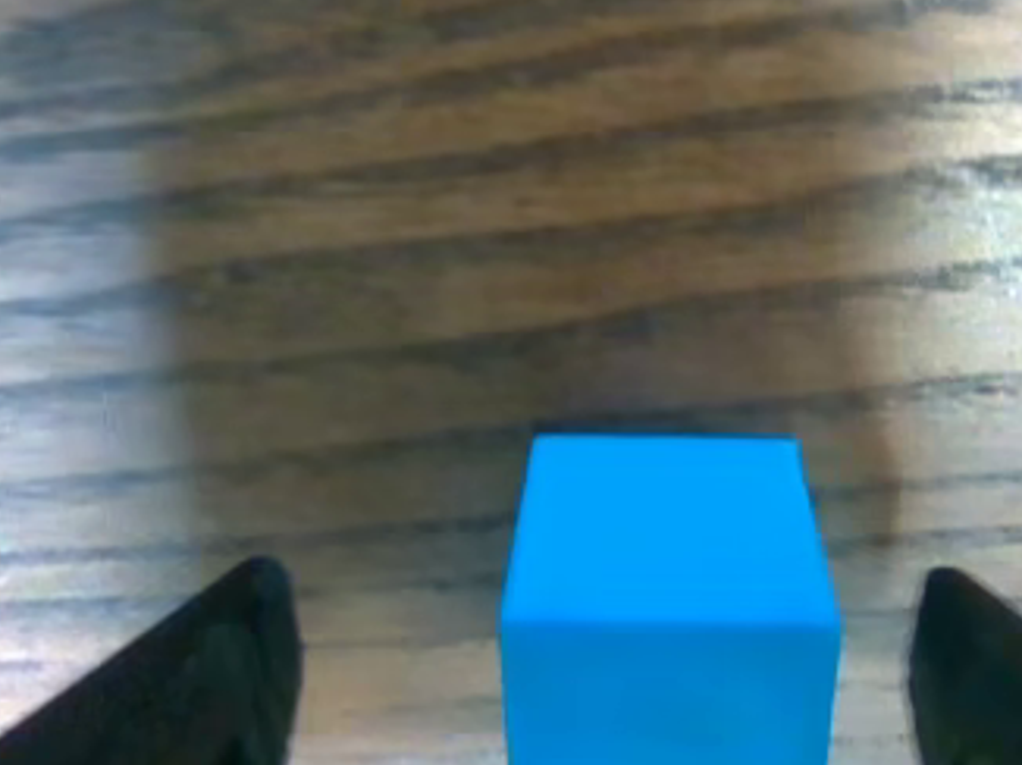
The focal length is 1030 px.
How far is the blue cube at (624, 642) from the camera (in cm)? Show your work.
True span ~ 2.5 cm
Opposite edges: (499, 640), (837, 648)
Span in pixels = sqrt((837 - 499)**2 + (648 - 640)**2) = 338 px
Distance from the camera = focal length * true span / span in pixels = 1030 * 2.5 / 338 = 7.6 cm
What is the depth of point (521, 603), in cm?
7.6
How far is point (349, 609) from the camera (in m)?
0.11
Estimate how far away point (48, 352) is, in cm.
9.6
